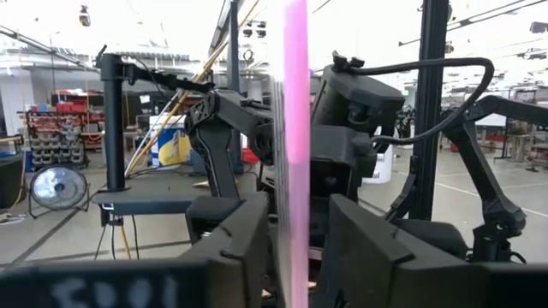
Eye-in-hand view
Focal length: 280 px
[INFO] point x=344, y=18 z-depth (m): 4.20
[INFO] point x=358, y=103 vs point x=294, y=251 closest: point x=294, y=251
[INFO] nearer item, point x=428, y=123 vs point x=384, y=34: point x=428, y=123
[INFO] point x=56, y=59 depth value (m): 4.46
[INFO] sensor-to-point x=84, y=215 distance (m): 3.23
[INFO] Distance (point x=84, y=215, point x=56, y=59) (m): 2.90
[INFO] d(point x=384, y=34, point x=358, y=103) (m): 4.58
